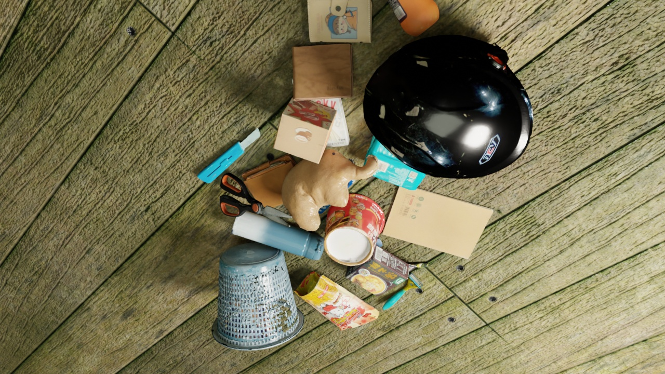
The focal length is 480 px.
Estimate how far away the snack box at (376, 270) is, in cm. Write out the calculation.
Opposite edges: (346, 277), (415, 266)
Actual size across the line of sight ~ 16.6 cm
Size in pixels = sqrt((415 - 346)**2 + (277 - 266)**2) = 70 px
Depth = focal length * actual size / size in pixels = 480 * 16.6 / 70 = 113.8 cm
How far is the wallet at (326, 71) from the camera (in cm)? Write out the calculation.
Opposite edges: (292, 71), (352, 71)
Actual size across the line of sight ~ 11.1 cm
Size in pixels = 352 - 292 = 60 px
Depth = focal length * actual size / size in pixels = 480 * 11.1 / 60 = 88.8 cm
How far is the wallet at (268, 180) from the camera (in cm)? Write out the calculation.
Opposite edges: (246, 186), (296, 162)
Actual size across the line of sight ~ 12.4 cm
Size in pixels = sqrt((296 - 246)**2 + (186 - 162)**2) = 55 px
Depth = focal length * actual size / size in pixels = 480 * 12.4 / 55 = 108.2 cm
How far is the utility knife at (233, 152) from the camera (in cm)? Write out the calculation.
Opposite edges: (202, 180), (259, 131)
Actual size across the line of sight ~ 17.0 cm
Size in pixels = sqrt((259 - 202)**2 + (180 - 131)**2) = 75 px
Depth = focal length * actual size / size in pixels = 480 * 17.0 / 75 = 108.8 cm
